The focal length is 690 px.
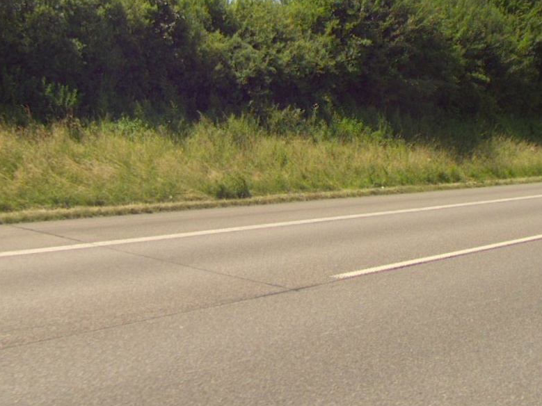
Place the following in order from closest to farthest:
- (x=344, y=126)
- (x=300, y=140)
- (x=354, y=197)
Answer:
(x=354, y=197) → (x=300, y=140) → (x=344, y=126)

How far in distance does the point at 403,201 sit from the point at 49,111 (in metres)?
10.3

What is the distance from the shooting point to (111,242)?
33.4 feet

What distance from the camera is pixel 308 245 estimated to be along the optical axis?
10288 millimetres

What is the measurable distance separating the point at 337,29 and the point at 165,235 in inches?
935

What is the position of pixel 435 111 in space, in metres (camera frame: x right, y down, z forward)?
(8.95, -4.88, 38.97)

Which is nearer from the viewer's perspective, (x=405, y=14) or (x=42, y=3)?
(x=42, y=3)

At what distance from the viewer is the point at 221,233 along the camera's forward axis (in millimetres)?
11405

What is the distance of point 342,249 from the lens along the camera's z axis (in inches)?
389

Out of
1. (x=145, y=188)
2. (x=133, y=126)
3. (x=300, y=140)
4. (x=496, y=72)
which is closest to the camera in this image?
(x=145, y=188)

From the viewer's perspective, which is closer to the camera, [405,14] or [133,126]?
[133,126]

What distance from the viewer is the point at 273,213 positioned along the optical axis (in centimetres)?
1483

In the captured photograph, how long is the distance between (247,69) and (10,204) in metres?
13.5

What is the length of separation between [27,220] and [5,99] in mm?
8262

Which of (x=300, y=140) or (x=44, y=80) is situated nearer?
(x=44, y=80)

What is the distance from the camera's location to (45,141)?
58.7 ft

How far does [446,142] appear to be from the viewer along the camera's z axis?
33870mm

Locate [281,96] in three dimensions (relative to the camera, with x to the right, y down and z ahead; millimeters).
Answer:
(404, -4393, 29553)

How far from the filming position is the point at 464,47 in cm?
3922

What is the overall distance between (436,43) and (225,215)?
26.6 m

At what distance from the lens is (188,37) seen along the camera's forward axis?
81.7 feet

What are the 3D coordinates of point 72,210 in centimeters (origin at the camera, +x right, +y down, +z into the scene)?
(-406, 16, 1378)

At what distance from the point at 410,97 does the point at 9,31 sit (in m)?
20.7
